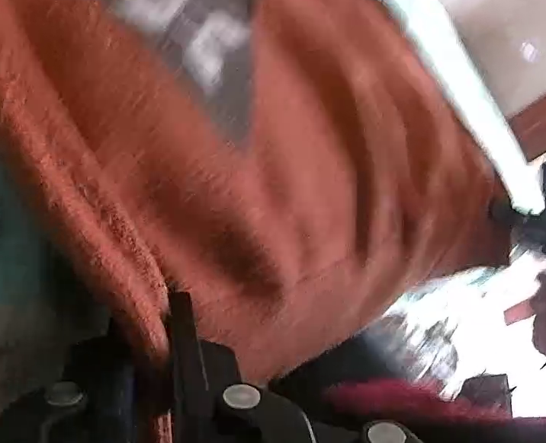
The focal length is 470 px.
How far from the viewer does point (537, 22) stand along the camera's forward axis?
6.435 ft

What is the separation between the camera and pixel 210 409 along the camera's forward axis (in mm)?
80

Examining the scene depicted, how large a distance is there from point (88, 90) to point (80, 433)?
97 millimetres

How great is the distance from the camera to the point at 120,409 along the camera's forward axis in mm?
76

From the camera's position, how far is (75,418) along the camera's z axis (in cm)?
7.2

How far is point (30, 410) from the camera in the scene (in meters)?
0.068

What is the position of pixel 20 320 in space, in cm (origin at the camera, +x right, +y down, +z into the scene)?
(-6.4, 2.7, 10.8)

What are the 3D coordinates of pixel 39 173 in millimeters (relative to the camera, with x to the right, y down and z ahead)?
(-49, -10, 91)

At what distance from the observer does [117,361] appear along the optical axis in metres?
0.090

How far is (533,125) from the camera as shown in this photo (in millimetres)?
2308

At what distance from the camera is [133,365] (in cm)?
9.2

